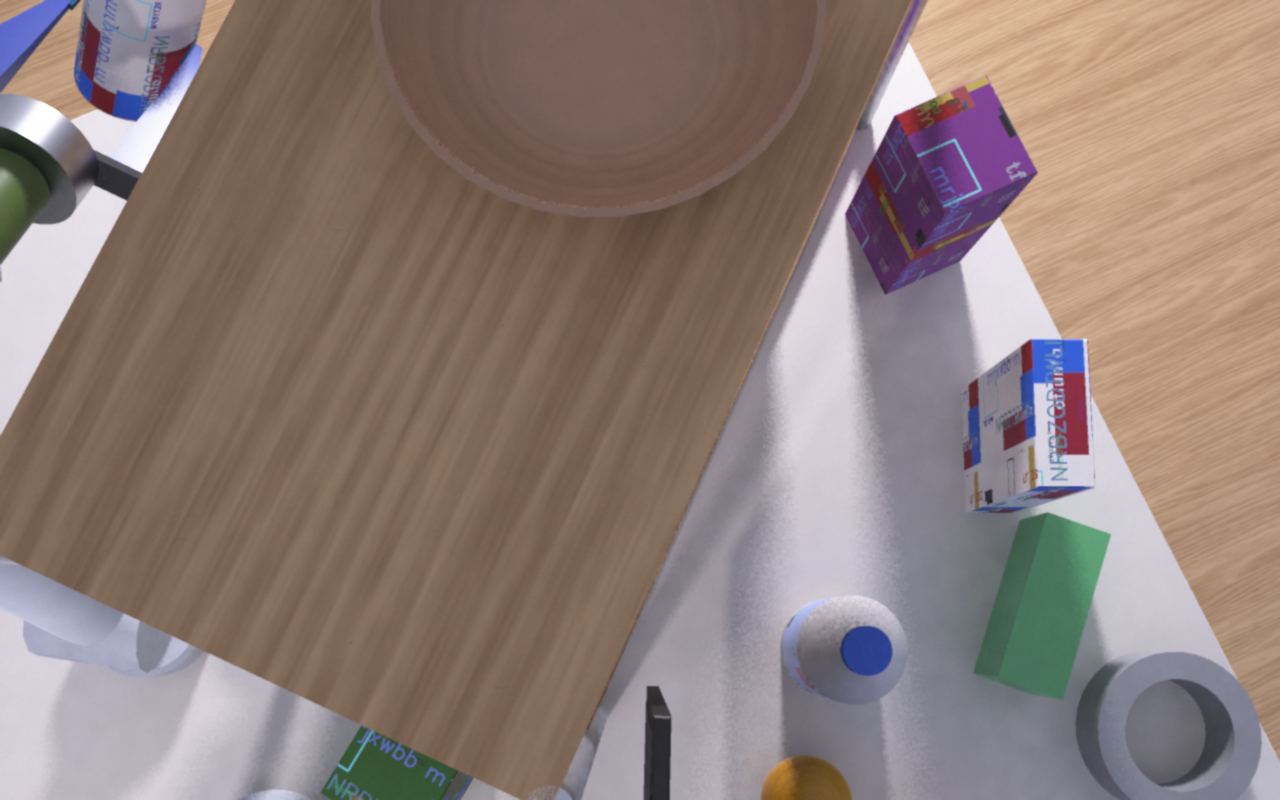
- the spot at pixel [1086, 25] depth from viewpoint (centimeters): 205.7
- the spot at pixel [915, 485]/the box at [1029, 428] closer to camera: box at [1029, 428]
- more remote of the spot at pixel [219, 632] and the block at [1042, 605]: block at [1042, 605]
- distance between the spot at pixel [1212, 90] and the box at [1029, 428] (centimeters): 144.6
- Euclidean distance the block at [1042, 605] to the spot at pixel [1120, 433] (centimeters): 111.9
- the bottle at [845, 649] depth (centimeters): 81.0
